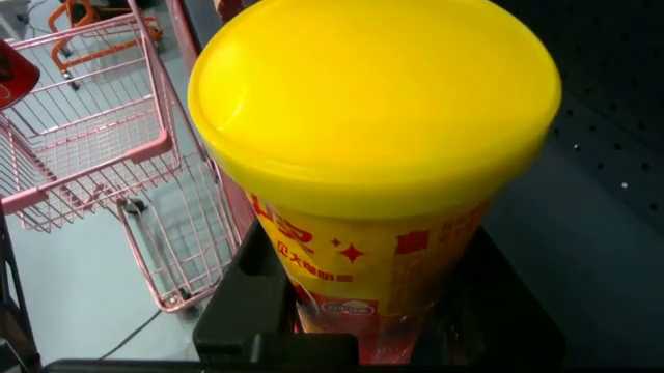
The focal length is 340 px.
Has the point at 576,203 got more than 0.2 m of space between it and the camera?
A: No
B: Yes
=> B: Yes
i need the depth for the point at 566,310
A: 0.166 m
B: 0.250 m
=> B: 0.250 m
Estimate the distance between the camera and the point at 555,48.
A: 0.200 m
B: 0.731 m
C: 0.475 m
D: 0.308 m
=> D: 0.308 m
Give the depth of the point at 576,184 relative to the camera.
A: 0.030 m
B: 0.142 m
C: 0.310 m
D: 0.065 m
=> C: 0.310 m
Calculate the distance from the point at 566,310 to the point at 614,151.
A: 0.077 m
B: 0.041 m
C: 0.145 m
D: 0.272 m
=> C: 0.145 m
What is the distance between the camera and the point at 614,151?
A: 0.622 m
B: 0.291 m
C: 0.199 m
D: 0.426 m
=> B: 0.291 m
